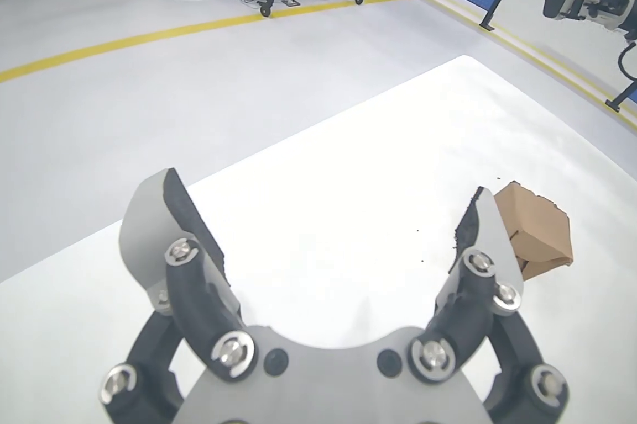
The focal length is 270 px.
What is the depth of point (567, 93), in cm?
222.2
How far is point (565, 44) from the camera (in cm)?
229.8
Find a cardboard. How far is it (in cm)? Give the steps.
Pixel: (537, 227)
Opposite edges: (524, 188), (553, 268)
Apparent size = √((553 - 524)² + (268 - 188)²) = 85 px
Physical size ≈ 9.6 cm
Depth = focal length × physical size / apparent size = 270 × 9.6 / 85 = 30.5 cm
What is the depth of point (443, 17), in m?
2.608
